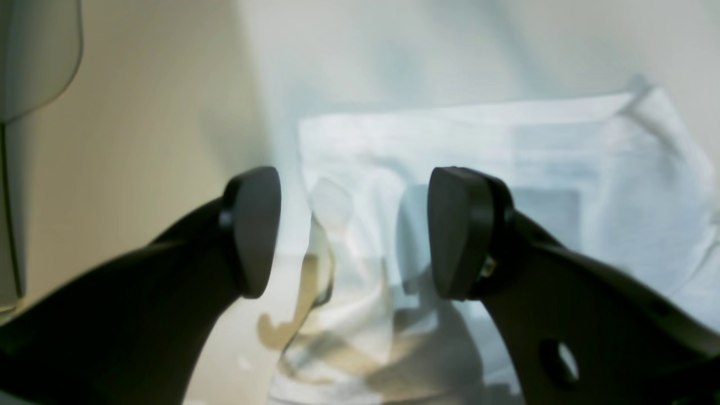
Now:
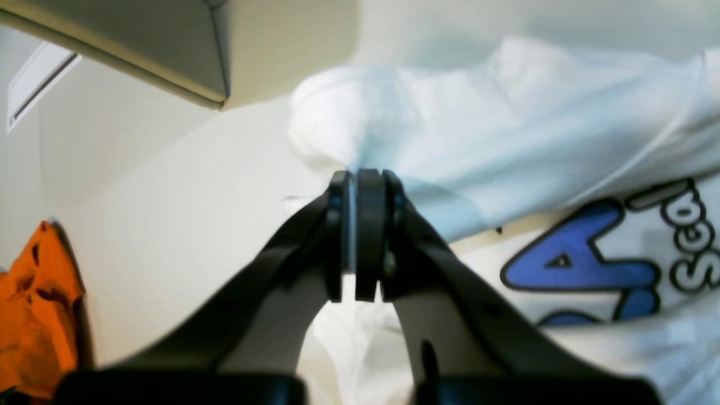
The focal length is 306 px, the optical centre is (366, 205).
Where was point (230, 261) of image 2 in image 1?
out of view
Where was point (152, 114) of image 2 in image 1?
out of view
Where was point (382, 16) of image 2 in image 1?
[306, 208]
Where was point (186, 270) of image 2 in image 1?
out of view
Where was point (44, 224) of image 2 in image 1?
out of view
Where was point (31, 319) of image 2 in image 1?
out of view
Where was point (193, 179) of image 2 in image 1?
out of view
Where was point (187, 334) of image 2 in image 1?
on the gripper
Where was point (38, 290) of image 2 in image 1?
out of view
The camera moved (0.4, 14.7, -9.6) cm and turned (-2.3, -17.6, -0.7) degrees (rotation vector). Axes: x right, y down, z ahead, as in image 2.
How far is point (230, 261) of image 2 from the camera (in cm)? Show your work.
In image 1: out of view, so can't triangulate
Estimated depth ≈ 29.4 cm
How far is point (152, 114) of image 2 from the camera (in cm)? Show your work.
In image 1: out of view, so can't triangulate
Estimated depth ≈ 34.3 cm
